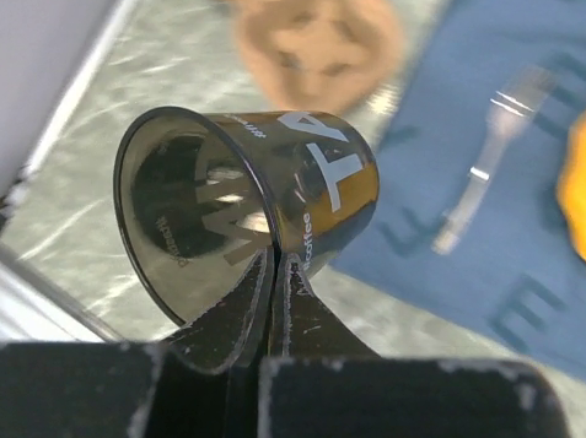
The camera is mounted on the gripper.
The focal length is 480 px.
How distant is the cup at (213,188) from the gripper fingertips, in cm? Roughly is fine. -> Approx. 7 cm
